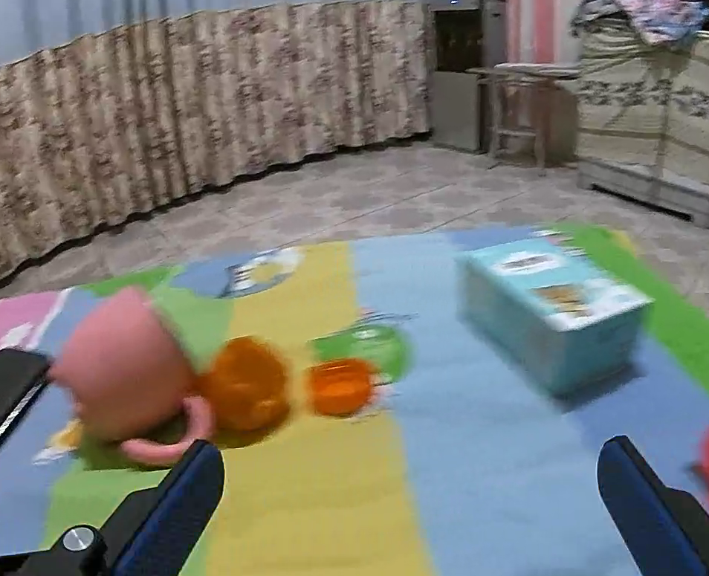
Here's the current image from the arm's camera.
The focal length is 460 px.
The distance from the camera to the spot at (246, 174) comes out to 258 centimetres.
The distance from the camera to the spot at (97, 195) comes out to 191 centimetres.
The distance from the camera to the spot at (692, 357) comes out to 24 centimetres.
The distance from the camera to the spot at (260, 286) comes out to 37 centimetres.
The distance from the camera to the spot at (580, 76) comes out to 179 centimetres.
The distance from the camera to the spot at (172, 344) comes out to 22 centimetres.
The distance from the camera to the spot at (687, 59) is 133 centimetres.
